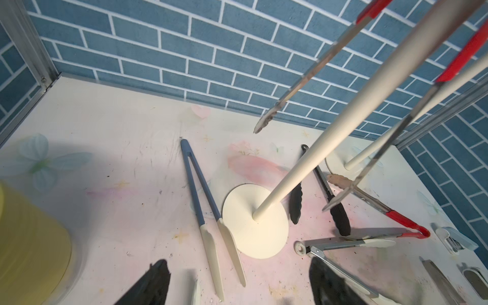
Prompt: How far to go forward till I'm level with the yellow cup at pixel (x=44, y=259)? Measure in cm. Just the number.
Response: 4.6

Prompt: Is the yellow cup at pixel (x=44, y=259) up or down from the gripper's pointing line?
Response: down

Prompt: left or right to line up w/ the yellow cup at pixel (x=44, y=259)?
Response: left

